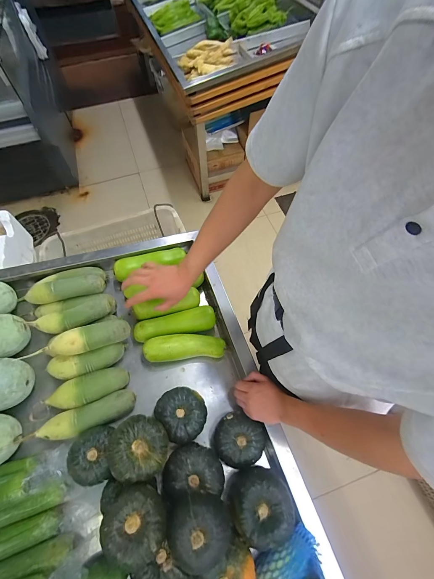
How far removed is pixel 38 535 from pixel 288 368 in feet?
1.806

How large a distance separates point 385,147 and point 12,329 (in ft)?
2.485

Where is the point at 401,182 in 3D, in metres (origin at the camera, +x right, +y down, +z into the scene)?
(0.154, -0.089, 0.221)

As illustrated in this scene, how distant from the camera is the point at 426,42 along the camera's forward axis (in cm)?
18.6

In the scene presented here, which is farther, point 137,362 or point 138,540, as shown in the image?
point 137,362

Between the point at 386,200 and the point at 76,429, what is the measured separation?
66.4 centimetres

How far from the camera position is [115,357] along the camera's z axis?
649 millimetres

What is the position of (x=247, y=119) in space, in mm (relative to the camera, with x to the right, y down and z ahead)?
(199, -1125, 1750)

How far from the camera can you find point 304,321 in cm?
38.8

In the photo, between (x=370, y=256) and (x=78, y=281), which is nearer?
(x=370, y=256)

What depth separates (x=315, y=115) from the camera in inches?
10.55

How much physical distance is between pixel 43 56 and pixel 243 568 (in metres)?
2.737

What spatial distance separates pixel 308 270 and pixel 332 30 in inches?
10.25

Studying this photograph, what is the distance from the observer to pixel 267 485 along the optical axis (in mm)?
513

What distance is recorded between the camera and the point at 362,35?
0.213 m

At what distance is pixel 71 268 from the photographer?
29.07 inches

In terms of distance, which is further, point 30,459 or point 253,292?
point 253,292

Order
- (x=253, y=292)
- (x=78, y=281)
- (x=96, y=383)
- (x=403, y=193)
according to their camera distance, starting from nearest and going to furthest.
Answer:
(x=403, y=193), (x=96, y=383), (x=78, y=281), (x=253, y=292)

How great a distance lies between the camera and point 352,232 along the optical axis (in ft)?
0.919

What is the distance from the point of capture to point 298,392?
547 millimetres

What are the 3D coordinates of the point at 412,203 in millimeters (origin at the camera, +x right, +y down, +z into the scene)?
(159, -70, 214)

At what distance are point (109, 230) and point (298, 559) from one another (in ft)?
4.099

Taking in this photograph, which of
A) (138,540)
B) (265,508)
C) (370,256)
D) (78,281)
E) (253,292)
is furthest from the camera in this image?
(253,292)
